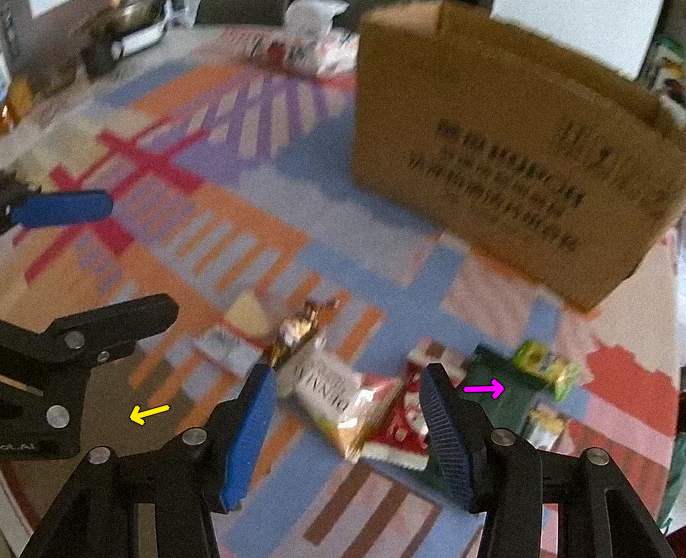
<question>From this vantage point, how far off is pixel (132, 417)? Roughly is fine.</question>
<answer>~168 millimeters.</answer>
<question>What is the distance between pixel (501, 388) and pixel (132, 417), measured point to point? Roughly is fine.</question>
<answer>~222 millimeters.</answer>
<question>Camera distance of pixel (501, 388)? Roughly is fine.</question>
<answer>~175 millimeters.</answer>
